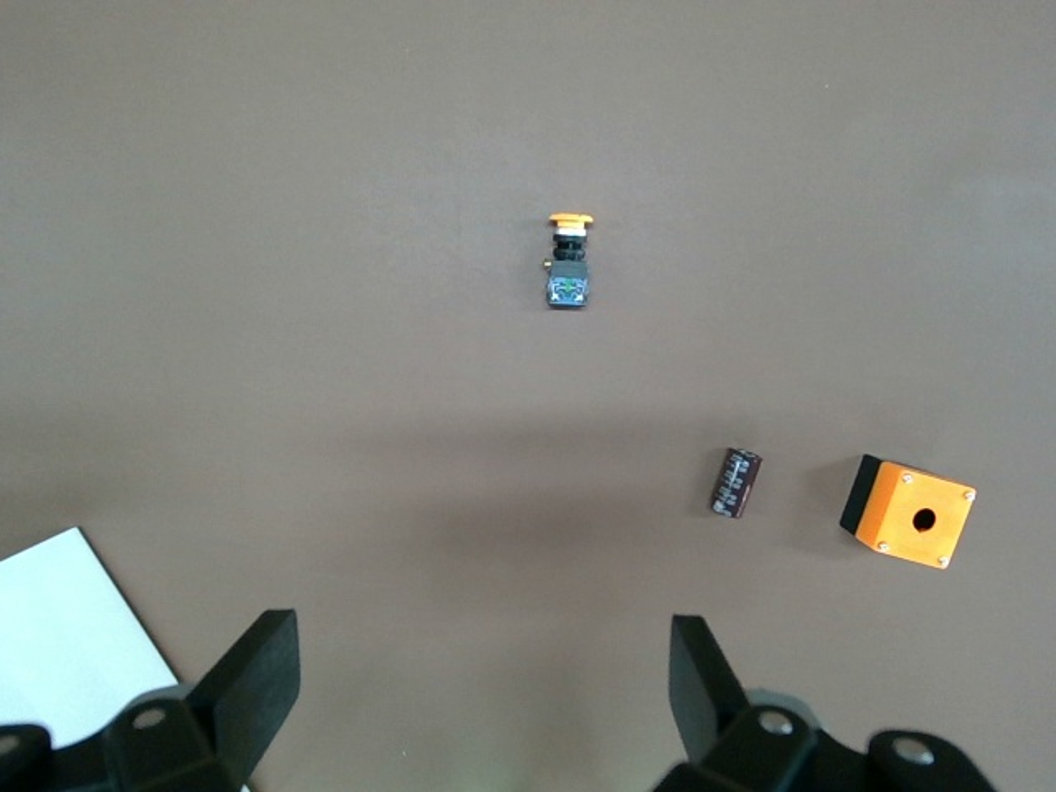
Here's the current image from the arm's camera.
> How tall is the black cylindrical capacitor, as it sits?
~30 mm
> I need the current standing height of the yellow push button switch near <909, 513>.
~51 mm
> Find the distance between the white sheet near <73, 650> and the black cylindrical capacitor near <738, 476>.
~609 mm
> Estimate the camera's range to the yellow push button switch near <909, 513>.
~570 mm
